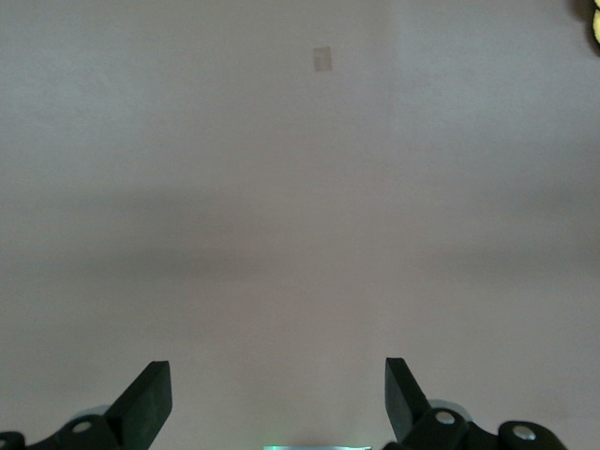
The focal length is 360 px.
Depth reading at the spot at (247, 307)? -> 57.1 centimeters.
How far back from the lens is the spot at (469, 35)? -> 47.3 centimeters.
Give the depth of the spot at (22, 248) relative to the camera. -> 54.6 centimeters.
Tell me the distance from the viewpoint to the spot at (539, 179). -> 52.0 centimeters.
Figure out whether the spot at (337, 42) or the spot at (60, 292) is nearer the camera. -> The spot at (337, 42).
